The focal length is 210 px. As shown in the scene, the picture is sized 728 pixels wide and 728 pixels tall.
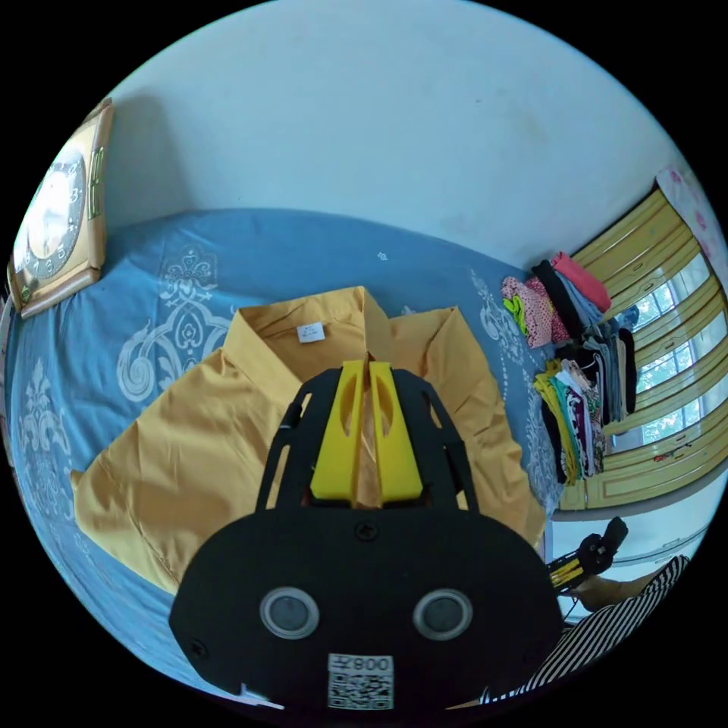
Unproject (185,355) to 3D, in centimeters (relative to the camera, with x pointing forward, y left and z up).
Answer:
(19.0, 20.6, 1.8)

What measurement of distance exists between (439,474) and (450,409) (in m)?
0.26

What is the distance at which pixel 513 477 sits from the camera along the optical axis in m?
0.31

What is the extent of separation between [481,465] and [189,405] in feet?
1.32

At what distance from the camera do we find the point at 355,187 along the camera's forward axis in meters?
0.32

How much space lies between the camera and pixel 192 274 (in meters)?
0.21

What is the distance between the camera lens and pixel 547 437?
0.44 m

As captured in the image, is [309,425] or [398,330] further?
[398,330]

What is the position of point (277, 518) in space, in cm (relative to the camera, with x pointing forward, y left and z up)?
(4.8, 2.5, -4.1)

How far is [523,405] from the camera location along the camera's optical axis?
0.43 m

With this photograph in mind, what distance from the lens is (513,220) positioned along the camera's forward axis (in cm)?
48.4

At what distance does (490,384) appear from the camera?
14.14 inches

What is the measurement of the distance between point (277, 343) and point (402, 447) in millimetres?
214

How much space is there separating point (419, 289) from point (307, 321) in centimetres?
23.4

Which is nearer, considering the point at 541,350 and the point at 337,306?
the point at 337,306

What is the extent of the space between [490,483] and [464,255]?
1.952 feet

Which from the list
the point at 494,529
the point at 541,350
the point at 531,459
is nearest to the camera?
the point at 494,529

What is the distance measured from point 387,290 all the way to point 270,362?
232mm

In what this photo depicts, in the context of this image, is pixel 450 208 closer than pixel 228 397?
No

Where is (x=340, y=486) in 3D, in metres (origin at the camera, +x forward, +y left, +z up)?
(0.062, 0.009, -0.037)

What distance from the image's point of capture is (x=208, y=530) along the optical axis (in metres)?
0.14

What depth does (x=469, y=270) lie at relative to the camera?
51.9 centimetres

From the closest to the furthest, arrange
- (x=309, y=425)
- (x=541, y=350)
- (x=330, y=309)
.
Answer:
1. (x=309, y=425)
2. (x=330, y=309)
3. (x=541, y=350)
